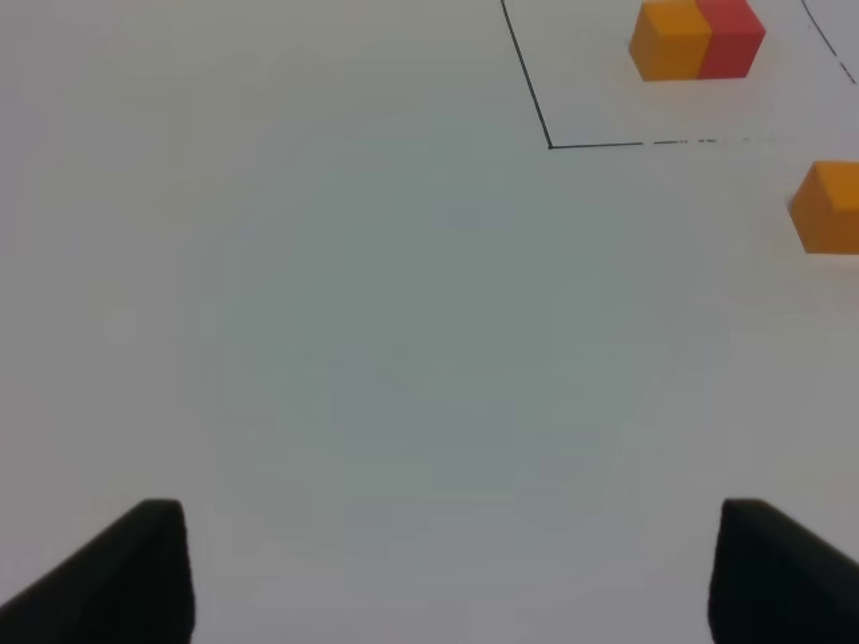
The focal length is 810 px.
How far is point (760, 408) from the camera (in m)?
0.399
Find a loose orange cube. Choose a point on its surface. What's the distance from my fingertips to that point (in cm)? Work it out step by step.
Where the fingertips would meet: pixel (459, 525), depth ≈ 12.4 cm
Loose orange cube: pixel (830, 208), depth ≈ 45.6 cm
Ahead = object depth - fingertip depth = 45.6 - 12.4 = 33.2 cm
Right of the fingertips ≈ 21.5 cm
Down from the fingertips ≈ -9.6 cm
Straight-line distance = sqrt(ahead^2 + right^2 + down^2) = sqrt(33.2^2 + 21.5^2 + (-9.6)^2) = 40.7 cm
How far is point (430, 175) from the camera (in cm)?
49.3
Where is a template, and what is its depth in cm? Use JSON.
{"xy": [591, 101], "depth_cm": 55.5}
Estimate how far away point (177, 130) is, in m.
0.501
